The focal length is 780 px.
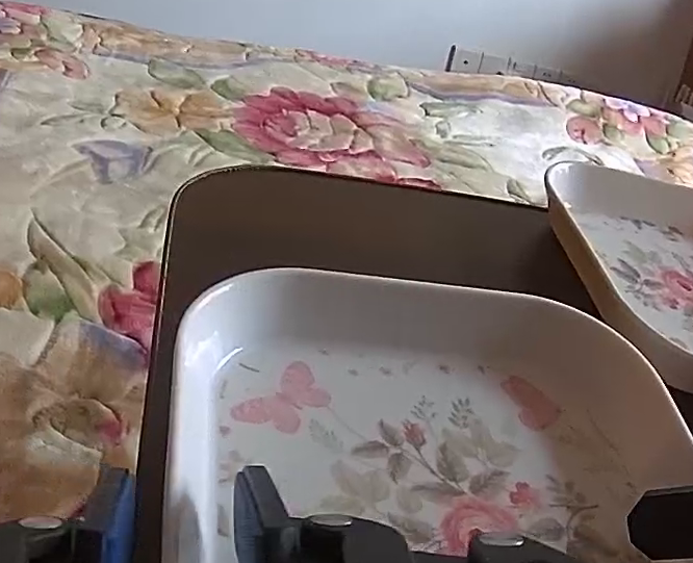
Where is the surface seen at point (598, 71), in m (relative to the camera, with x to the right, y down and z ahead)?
(0.763, -0.611, 2.148)

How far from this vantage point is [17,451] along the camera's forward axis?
47.3 cm

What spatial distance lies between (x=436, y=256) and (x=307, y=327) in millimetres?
101

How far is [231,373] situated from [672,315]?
7.66 inches

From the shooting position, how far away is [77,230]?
0.682m

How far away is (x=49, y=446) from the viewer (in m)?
0.486

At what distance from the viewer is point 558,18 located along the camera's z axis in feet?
6.683

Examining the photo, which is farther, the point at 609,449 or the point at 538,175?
the point at 538,175

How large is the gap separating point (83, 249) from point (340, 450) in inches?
21.42

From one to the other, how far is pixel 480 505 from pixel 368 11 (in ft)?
6.350

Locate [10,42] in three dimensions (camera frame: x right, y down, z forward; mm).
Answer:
(-464, -347, 988)

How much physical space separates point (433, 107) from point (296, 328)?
1.043 metres

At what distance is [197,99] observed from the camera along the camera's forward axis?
3.297ft

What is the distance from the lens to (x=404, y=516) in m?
0.170

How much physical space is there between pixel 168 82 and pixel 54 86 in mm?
173

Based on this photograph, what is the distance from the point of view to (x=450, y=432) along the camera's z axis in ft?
0.635

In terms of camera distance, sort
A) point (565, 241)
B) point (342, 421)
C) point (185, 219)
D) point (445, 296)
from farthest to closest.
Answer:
point (565, 241) > point (185, 219) > point (445, 296) > point (342, 421)

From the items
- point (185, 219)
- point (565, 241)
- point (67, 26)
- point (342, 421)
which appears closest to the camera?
point (342, 421)

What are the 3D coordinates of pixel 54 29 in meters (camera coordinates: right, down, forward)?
(-0.432, -0.391, 1.078)

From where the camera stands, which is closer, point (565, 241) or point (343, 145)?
point (565, 241)

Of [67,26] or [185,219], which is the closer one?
[185,219]

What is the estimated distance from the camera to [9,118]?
808 millimetres

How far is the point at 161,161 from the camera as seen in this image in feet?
2.739
